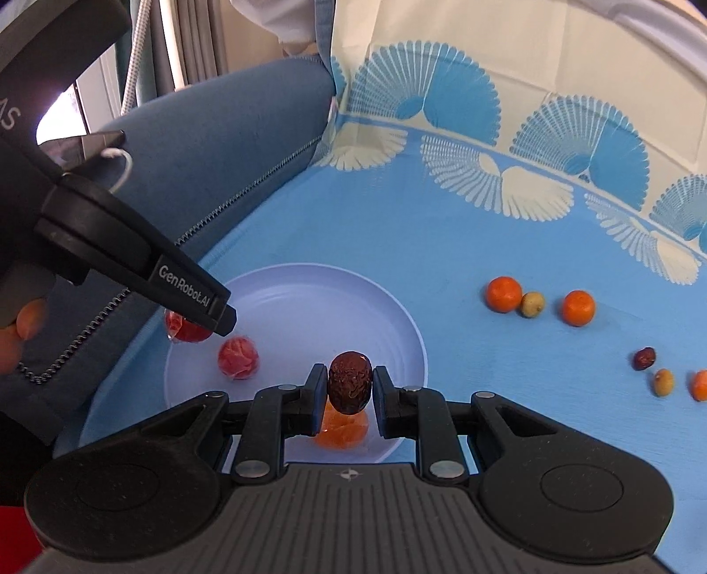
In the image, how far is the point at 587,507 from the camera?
1.47 inches

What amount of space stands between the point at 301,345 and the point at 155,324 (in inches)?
5.46

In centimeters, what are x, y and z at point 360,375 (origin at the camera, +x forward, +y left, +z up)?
(13.2, -0.4, -3.2)

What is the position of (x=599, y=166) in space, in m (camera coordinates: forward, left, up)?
(0.419, -0.431, 0.226)

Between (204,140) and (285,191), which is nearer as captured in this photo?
(204,140)

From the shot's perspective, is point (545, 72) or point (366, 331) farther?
point (545, 72)

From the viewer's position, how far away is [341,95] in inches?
20.15

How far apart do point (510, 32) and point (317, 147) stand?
0.395 m

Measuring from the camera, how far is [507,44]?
37.5 cm

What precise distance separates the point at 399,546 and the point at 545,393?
264mm

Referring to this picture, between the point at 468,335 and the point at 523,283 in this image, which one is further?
the point at 523,283

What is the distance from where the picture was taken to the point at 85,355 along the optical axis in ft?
0.683

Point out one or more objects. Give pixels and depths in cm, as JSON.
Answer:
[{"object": "wrinkled dark red date", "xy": [349, 381], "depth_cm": 13.1}, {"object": "orange wrapped fruit", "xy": [345, 431], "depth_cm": 19.9}, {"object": "pale blue plate", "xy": [309, 304], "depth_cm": 29.7}]

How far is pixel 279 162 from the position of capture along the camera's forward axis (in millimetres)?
436

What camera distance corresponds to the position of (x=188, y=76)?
0.669 metres

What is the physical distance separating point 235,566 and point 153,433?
4.9 centimetres

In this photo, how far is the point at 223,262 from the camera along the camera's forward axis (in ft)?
1.078

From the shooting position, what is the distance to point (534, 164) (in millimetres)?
474
